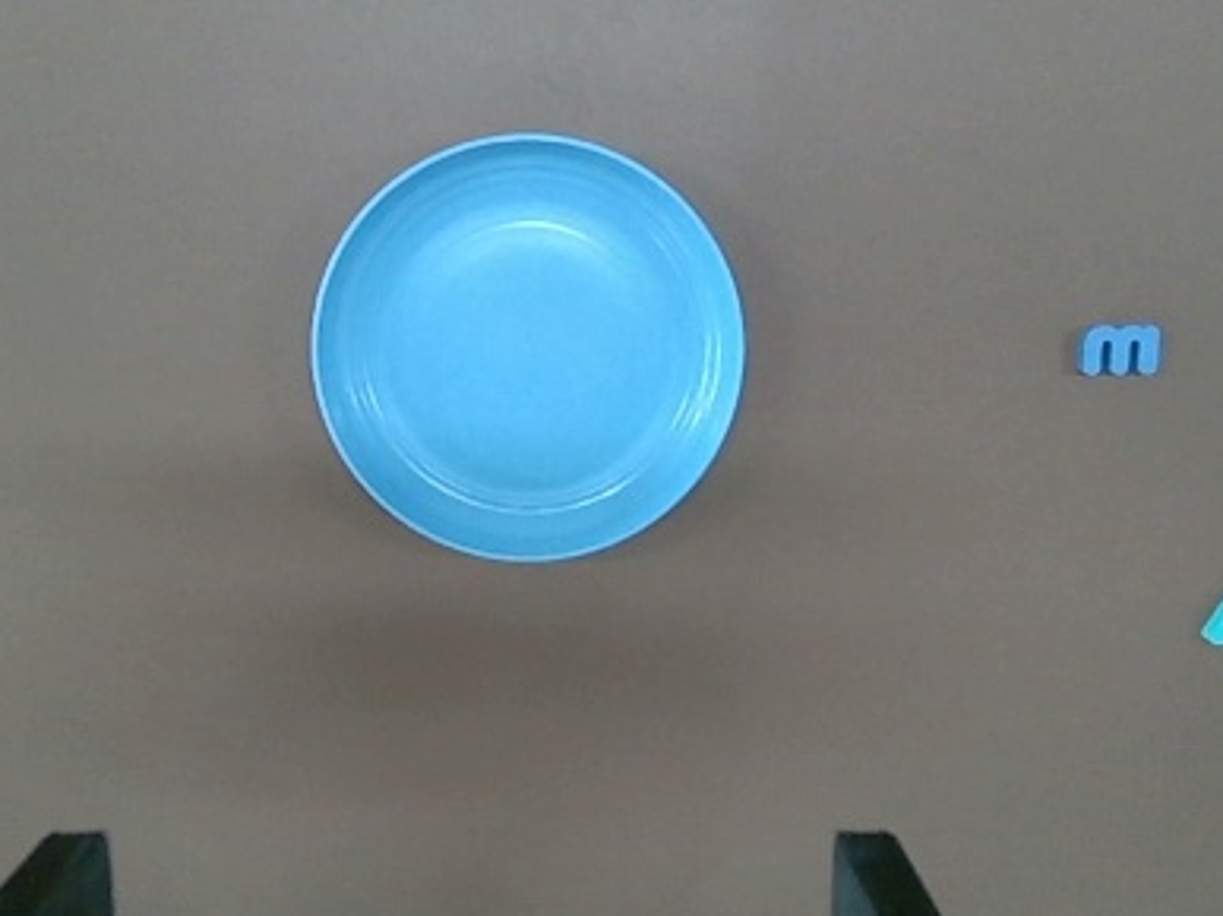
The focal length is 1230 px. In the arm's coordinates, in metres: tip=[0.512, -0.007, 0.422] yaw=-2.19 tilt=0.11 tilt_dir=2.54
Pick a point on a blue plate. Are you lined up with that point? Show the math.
Blue plate: pixel (526, 320)
Where the gripper would land: (529, 350)
Error right in the image ≈ -0.001 m
Error up in the image ≈ 0.014 m
Image right, in the arm's axes = (cos(yaw), sin(yaw)) = (cos(-2.19), sin(-2.19)) = (-0.580, -0.814)
Image up, in the arm's axes = (-sin(yaw), cos(yaw)) = (0.814, -0.580)
Move = error right · image right + error up · image up = -0.001 · (-0.580, -0.814) + 0.014 · (0.814, -0.580) = (0.012, -0.007) m
Target = tip + move = (0.512, -0.007) + (0.012, -0.007) = (0.524, -0.014) m
Length of the move = √(0.012² + (-0.007)²) = 0.014 m
Lined up (within 0.02 m)? 0.014 < 0.02, so yes
